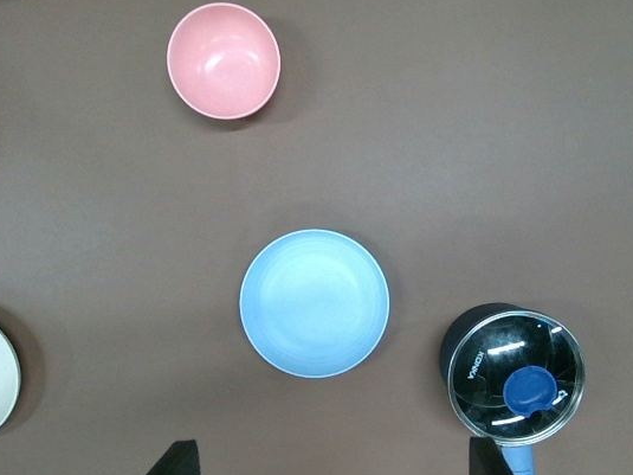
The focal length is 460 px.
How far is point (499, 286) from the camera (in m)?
0.636
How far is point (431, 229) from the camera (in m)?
0.628
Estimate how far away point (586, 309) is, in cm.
64.0
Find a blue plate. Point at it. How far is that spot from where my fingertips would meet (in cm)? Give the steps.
Where the fingertips would meet: at (334, 447), depth ≈ 16.4 cm
Blue plate: at (312, 289), depth ≈ 62.9 cm
Forward = object depth - fingertip depth = 62.9 - 16.4 = 46.5 cm
Right of the fingertips ≈ -6.1 cm
Down from the fingertips ≈ -4.7 cm
Straight-line distance = √(forward² + right² + down²) = √(46.5² + (-6.1)² + (-4.7)²) = 47.1 cm
